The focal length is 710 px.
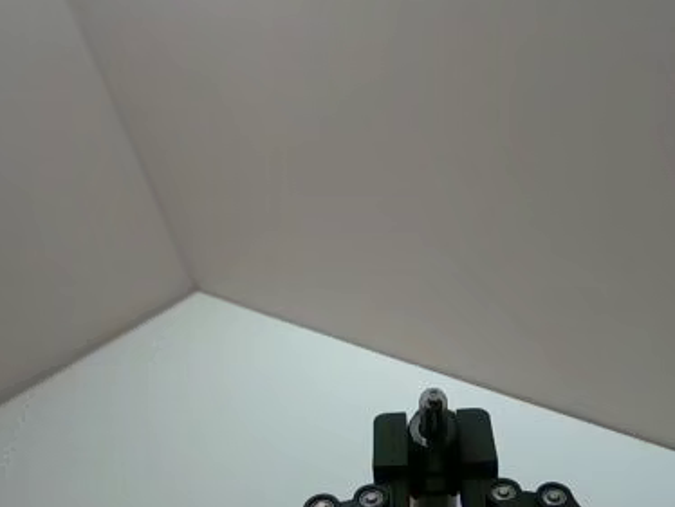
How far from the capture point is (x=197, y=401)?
29.94 inches

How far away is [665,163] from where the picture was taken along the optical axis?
0.38 m

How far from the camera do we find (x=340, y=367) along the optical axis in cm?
70.2

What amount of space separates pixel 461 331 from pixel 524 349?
2.57 inches

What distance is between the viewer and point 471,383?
0.62 meters

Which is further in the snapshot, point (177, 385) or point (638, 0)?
point (177, 385)

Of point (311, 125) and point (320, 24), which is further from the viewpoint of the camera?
point (311, 125)

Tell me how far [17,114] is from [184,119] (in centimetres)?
19.3

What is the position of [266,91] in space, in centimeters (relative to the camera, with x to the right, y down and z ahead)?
(-6.3, -14.5, 63.9)

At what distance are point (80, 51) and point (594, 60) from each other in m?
0.66

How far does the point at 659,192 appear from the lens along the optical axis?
0.39m

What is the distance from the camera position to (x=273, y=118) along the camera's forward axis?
65.1 cm

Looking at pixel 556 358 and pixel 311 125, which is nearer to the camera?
pixel 556 358

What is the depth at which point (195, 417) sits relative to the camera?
2.420 feet

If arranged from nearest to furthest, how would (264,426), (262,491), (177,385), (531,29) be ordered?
(531,29)
(262,491)
(264,426)
(177,385)

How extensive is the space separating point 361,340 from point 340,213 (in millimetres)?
154

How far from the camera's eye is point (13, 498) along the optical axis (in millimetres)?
744

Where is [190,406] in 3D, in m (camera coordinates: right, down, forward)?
(-0.149, 0.157, 0.756)

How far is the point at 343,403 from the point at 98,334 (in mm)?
396

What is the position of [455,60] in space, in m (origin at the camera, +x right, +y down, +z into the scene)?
(0.078, -0.127, 0.456)

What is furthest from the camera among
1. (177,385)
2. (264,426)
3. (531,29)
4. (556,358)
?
(177,385)

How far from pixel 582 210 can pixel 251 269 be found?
1.603 feet

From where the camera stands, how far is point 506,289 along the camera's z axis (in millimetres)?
530
